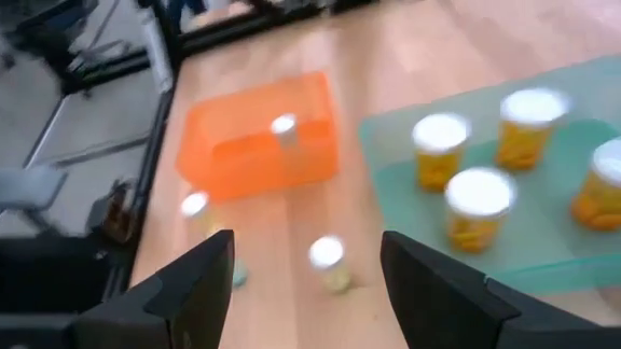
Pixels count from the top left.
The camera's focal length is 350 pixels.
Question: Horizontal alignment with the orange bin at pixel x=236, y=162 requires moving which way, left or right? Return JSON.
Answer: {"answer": "left"}

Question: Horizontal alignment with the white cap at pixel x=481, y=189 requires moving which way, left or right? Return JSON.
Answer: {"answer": "right"}

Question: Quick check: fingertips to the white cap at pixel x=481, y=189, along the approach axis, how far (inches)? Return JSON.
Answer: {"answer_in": 6.3}

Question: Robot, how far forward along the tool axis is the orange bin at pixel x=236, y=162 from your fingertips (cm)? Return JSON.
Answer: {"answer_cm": 27.2}

